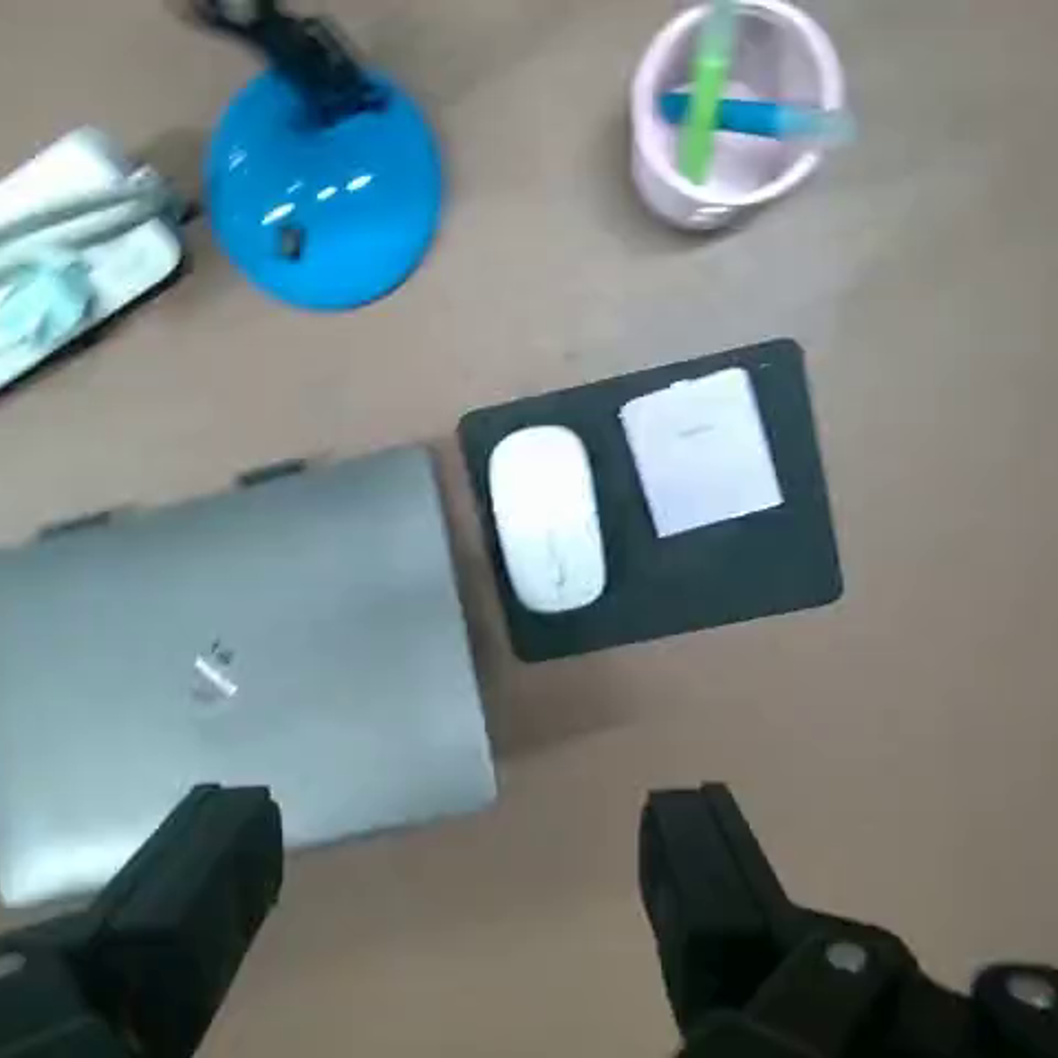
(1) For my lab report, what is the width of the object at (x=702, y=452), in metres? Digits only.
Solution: 0.076
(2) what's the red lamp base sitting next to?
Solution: the lamp base is actually blue, not red, and it's next to a white item with a cable on it.
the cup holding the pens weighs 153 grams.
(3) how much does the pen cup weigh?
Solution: 153 grams
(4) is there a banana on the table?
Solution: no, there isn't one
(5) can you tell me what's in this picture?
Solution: a tabletop seen from above with a closed laptop, a mouse and a white square on a dark pad, a blue lamp base, a cup of pens or markers, and a white item with a cable, with black gripper jaws at the bottom.
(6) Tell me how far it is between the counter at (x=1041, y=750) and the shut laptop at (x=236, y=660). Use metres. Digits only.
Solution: 0.498
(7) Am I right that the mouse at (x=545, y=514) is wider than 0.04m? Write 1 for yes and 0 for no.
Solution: 1
